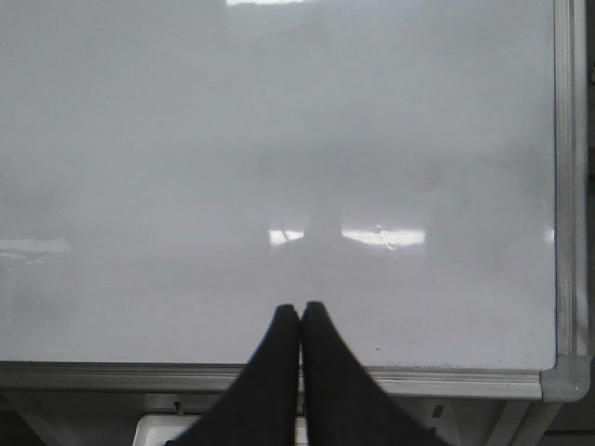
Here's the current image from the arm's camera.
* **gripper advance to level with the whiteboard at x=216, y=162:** 0.204 m
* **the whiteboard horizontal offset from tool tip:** left by 0.056 m
